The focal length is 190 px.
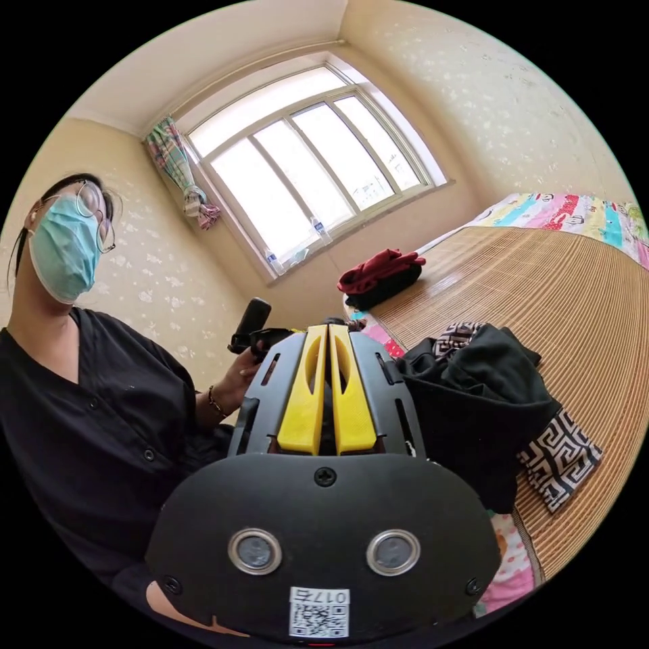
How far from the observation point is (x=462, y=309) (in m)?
0.491

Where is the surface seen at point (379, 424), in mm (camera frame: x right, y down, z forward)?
(21, 35, 64)

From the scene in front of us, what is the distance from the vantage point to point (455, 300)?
545 millimetres

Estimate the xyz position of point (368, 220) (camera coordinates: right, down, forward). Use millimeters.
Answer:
(403, -1014, 1548)

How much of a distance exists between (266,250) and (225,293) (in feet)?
1.843

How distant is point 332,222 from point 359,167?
27.38 inches

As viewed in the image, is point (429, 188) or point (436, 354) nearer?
point (436, 354)

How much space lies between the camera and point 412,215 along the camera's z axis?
1.512m

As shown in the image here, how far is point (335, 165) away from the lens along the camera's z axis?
1.460 meters

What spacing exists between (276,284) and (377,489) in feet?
5.967

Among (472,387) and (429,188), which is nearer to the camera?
(472,387)

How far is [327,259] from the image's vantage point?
1679 millimetres

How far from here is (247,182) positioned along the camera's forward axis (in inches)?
56.45

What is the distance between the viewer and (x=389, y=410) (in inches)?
2.70

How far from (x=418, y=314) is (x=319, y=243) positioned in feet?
4.462

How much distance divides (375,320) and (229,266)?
149.7 centimetres

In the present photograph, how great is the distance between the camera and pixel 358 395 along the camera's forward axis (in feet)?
0.248

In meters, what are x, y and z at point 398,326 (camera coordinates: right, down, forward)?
(0.259, -0.014, 0.631)

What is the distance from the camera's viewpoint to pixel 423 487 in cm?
3.9

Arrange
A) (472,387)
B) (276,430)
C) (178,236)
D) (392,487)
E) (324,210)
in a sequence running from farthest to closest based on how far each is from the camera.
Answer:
(324,210), (178,236), (472,387), (276,430), (392,487)

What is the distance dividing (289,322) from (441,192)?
209.9cm

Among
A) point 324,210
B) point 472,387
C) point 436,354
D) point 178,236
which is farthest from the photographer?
point 324,210

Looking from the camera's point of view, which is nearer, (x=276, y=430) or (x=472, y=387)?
(x=276, y=430)
